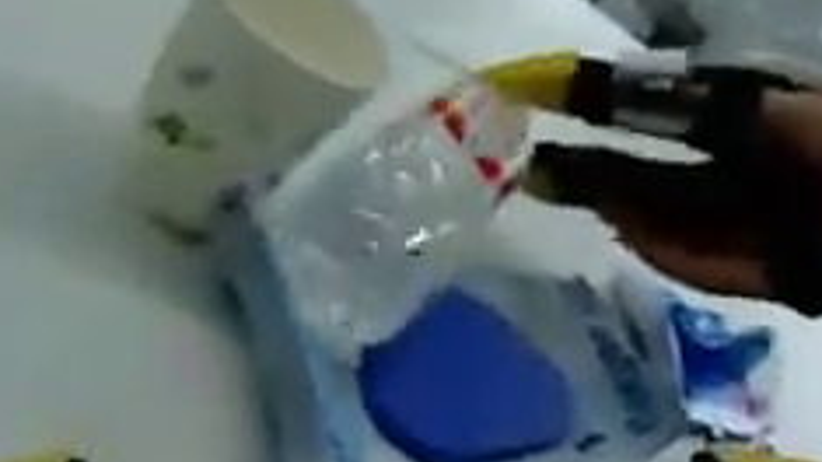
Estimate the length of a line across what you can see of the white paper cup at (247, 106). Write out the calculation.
Real span ≈ 5.2 cm
Edges: (173, 32), (299, 158)
Apparent span = √((299 - 173)² + (158 - 32)²) = 178 px
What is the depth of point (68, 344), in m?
0.18
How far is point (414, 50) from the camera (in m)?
0.51
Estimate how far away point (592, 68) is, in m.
0.31
